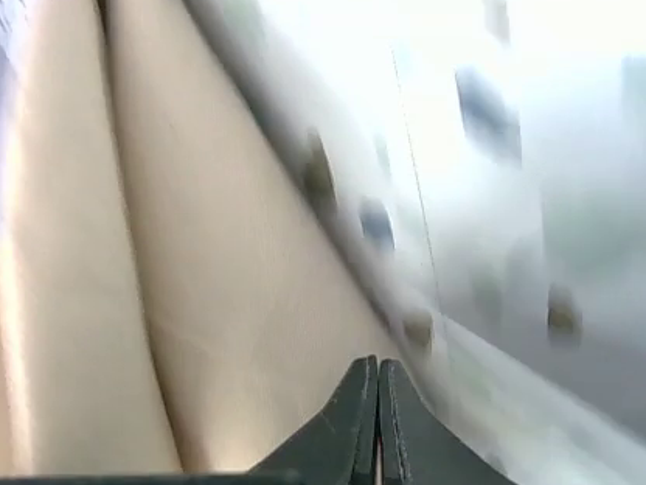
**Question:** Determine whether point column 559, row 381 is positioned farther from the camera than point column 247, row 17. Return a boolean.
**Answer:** false

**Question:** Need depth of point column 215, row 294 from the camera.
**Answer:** From the lens, point column 215, row 294 is about 0.166 m away.

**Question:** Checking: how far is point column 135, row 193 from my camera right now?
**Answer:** The camera is separated from point column 135, row 193 by 0.172 m.

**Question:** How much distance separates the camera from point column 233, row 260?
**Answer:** The estimated depth of point column 233, row 260 from the camera is 0.166 m.

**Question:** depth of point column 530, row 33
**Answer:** Point column 530, row 33 sits 0.090 m from the camera.

